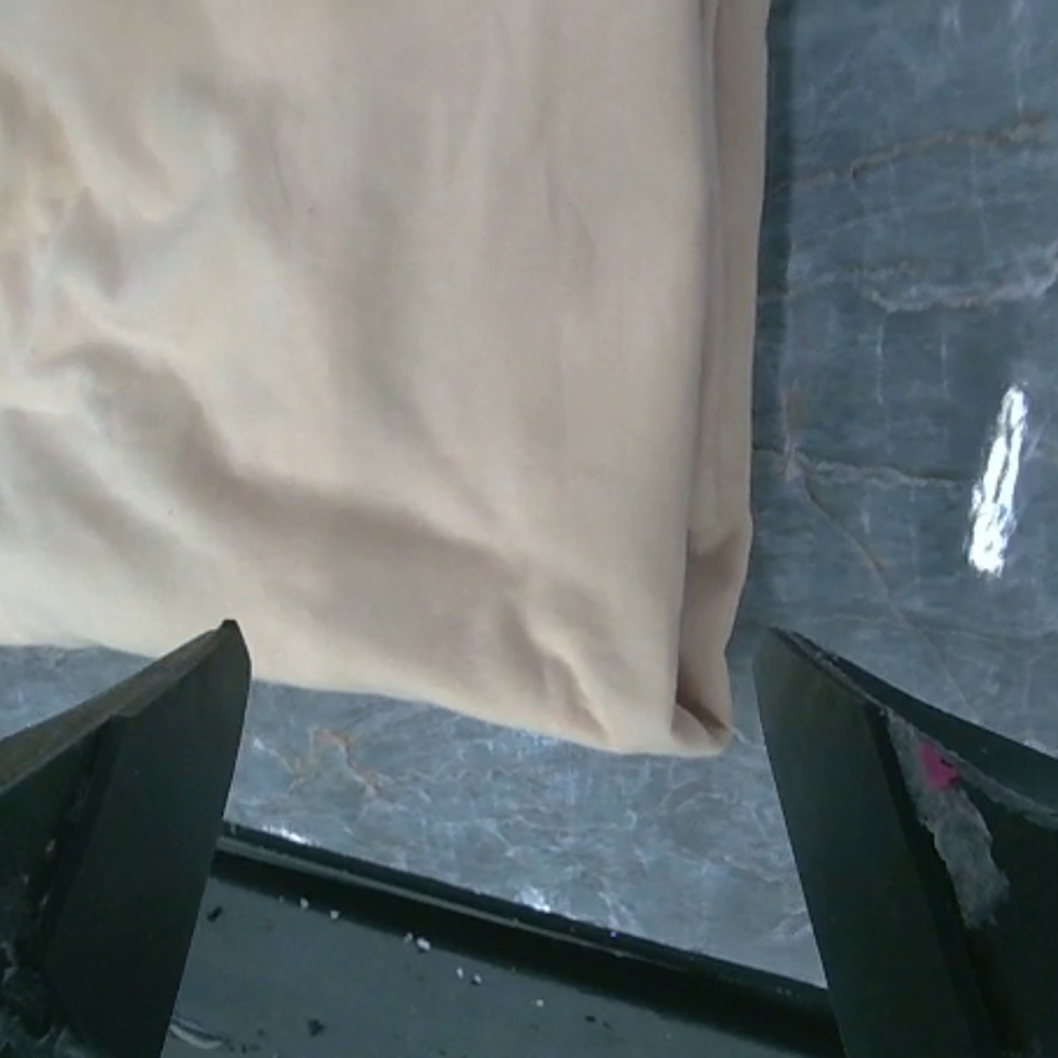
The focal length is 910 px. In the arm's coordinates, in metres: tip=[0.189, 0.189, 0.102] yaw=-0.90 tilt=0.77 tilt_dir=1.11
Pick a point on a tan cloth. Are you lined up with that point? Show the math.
Tan cloth: at (306, 294)
Where the gripper would land if it went straight down: (583, 586)
Offset right in the picture ~ -0.067 m
Offset up in the picture ~ 0.062 m
Picture right, in the arm's axes = (cos(yaw), sin(yaw)) = (cos(-0.90), sin(-0.90)) = (0.622, -0.783)
Picture up, in the arm's axes = (-sin(yaw), cos(yaw)) = (0.783, 0.622)
Move = offset right * picture right + offset up * picture up = -0.067 * (0.622, -0.783) + 0.062 * (0.783, 0.622) = (0.007, 0.091) m
Goal = tip + move = (0.189, 0.189) + (0.007, 0.091) = (0.196, 0.280) m
Distance to move = sqrt(0.007**2 + 0.091**2) = 0.091 m
Lined up (within 0.02 m)? 0.091 >= 0.02, so no
